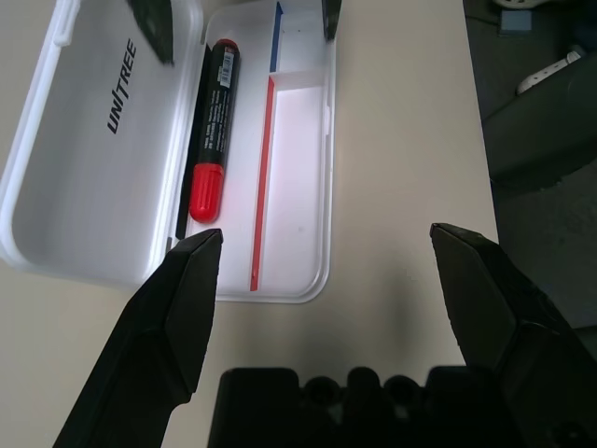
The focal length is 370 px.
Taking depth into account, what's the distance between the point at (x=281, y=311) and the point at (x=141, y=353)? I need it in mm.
About 120 millimeters.

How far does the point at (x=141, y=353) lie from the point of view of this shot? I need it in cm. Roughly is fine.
About 8 centimeters.

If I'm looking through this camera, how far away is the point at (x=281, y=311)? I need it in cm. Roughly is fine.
About 19 centimeters.

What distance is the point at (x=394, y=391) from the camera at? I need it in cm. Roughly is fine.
About 6 centimeters.

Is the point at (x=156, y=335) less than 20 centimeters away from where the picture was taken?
Yes.

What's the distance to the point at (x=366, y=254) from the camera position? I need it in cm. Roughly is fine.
About 19 centimeters.

